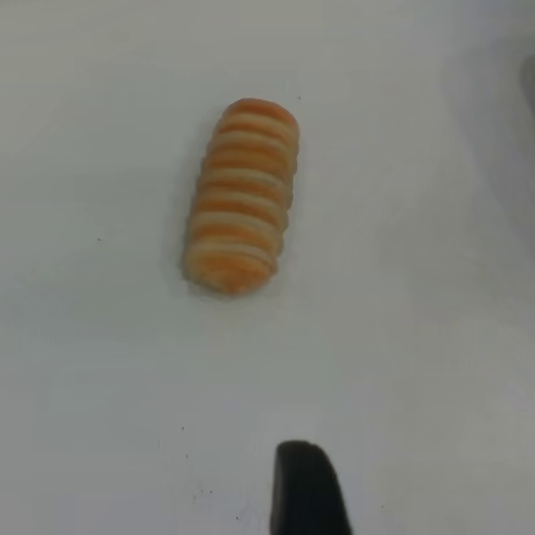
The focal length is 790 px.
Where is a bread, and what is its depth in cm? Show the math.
Position in the image: (243, 193)
Opposite edges: (196, 186), (290, 207)
Size in pixels = √((290 − 196)² + (207 − 186)²) = 96 px
True size ≈ 6.5 cm
Depth = focal length × true size ÷ size in pixels = 790 × 6.5 ÷ 96 = 53.5 cm
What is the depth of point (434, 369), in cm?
51.8
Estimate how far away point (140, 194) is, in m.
0.56
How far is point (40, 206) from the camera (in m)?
0.54
